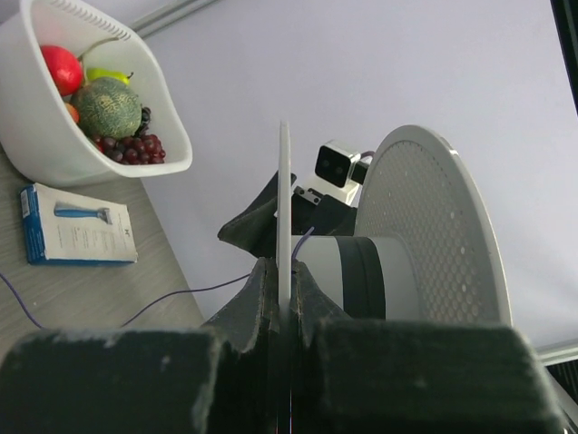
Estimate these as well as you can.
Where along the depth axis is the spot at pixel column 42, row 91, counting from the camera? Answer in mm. about 454 mm
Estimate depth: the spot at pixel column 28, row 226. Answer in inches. about 19.6 in
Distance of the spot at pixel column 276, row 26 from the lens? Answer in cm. about 76.4 cm
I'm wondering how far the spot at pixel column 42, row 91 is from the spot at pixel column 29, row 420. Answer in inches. about 21.6 in
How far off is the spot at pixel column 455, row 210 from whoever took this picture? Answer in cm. about 12.6 cm
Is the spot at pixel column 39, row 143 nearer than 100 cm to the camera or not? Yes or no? yes
